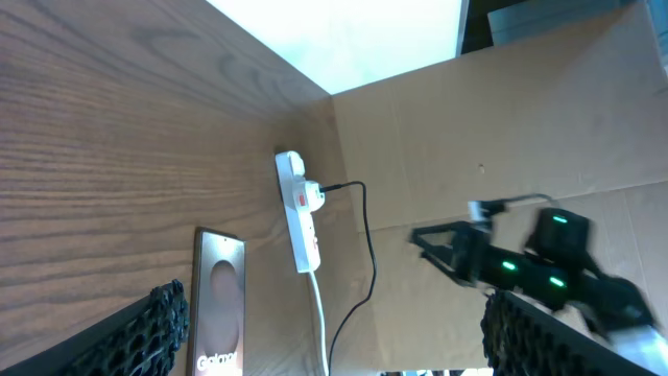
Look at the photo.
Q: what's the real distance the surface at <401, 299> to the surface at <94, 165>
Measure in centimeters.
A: 83.8
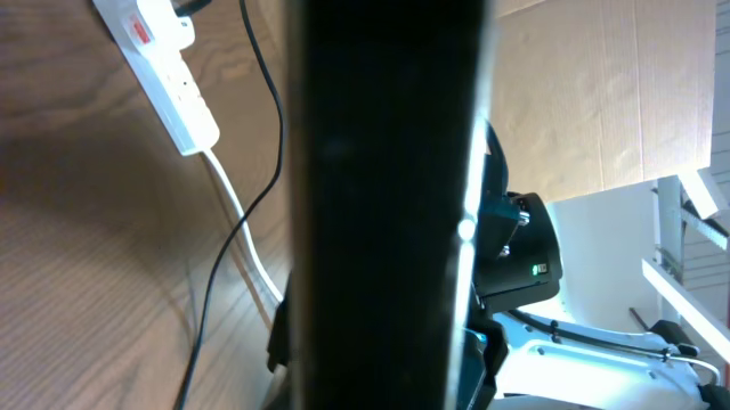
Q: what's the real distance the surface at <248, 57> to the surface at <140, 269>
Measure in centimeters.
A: 42.6
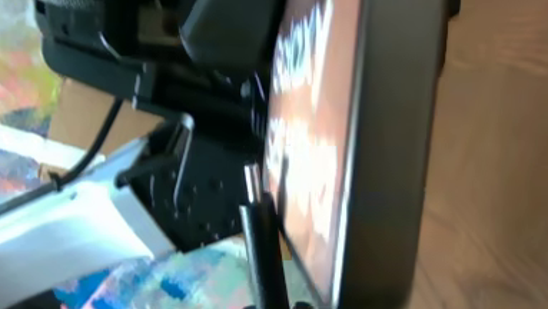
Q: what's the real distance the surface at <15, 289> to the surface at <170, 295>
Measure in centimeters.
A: 71.7
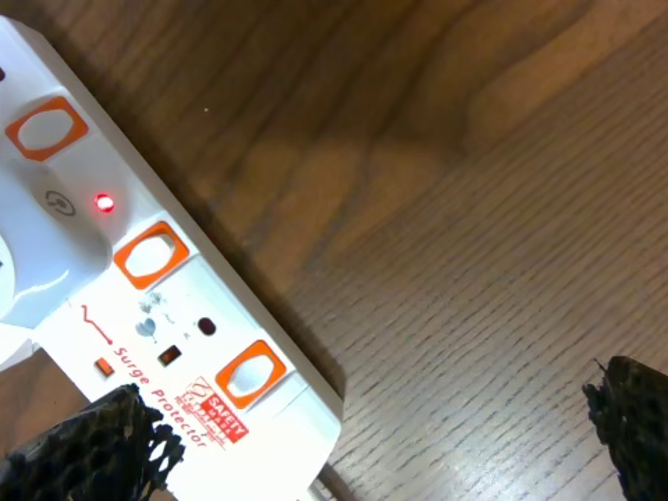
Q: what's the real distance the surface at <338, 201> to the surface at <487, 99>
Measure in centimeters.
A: 6.6
